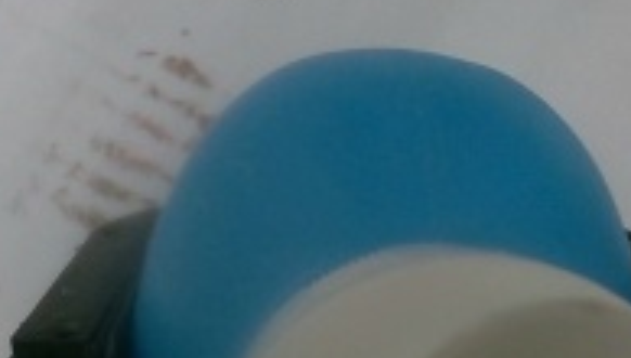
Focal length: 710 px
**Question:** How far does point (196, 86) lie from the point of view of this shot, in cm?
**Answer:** 22.6 cm.

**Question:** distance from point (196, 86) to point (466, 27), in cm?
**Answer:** About 8.9 cm.

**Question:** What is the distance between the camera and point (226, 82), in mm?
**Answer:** The camera is 227 mm from point (226, 82).

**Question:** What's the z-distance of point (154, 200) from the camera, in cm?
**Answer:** The depth is 22.5 cm.

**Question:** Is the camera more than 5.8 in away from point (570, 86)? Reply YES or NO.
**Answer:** YES

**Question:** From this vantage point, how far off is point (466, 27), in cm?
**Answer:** Point (466, 27) sits about 23.2 cm away.

